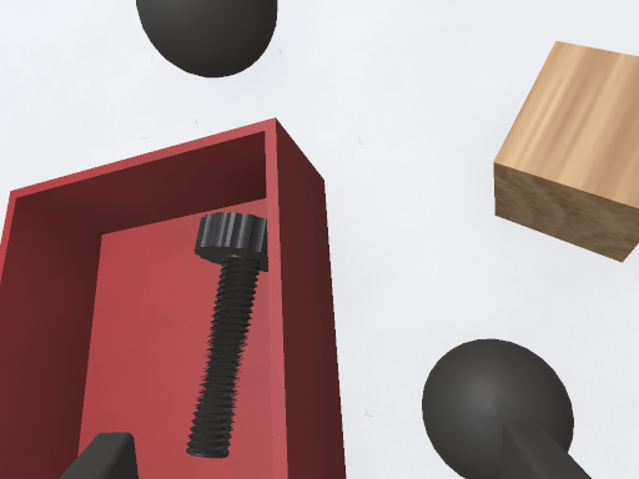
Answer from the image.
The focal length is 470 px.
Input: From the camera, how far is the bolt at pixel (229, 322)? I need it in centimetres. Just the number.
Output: 17.7
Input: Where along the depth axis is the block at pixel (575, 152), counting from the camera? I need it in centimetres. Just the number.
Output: 13.6
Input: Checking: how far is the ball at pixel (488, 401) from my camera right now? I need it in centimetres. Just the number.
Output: 12.6
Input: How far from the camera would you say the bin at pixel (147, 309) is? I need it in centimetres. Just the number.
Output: 22.2
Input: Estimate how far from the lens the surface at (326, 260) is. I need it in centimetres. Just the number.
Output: 19.6
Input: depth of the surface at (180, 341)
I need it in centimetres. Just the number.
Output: 21.1
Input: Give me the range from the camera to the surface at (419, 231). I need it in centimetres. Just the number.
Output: 19.2
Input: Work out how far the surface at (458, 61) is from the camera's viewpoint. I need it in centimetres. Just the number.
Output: 21.1
